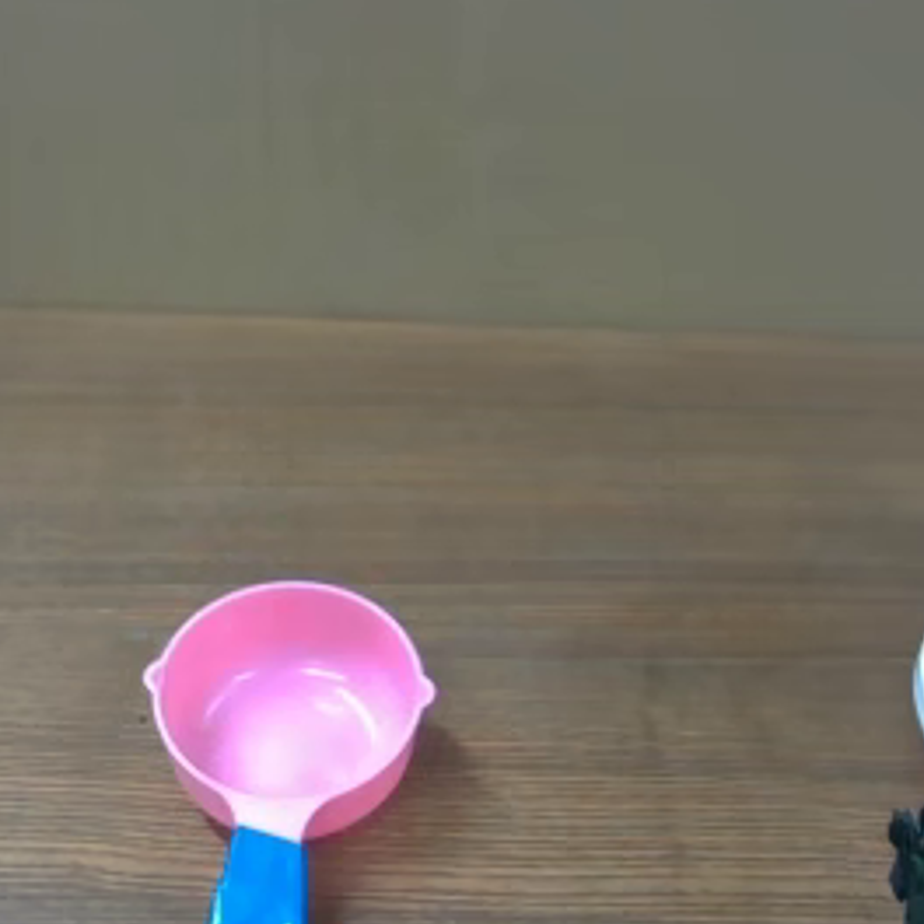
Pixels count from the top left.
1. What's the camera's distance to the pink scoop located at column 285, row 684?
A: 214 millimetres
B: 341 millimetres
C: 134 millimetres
B
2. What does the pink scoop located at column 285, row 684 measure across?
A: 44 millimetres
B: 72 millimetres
B
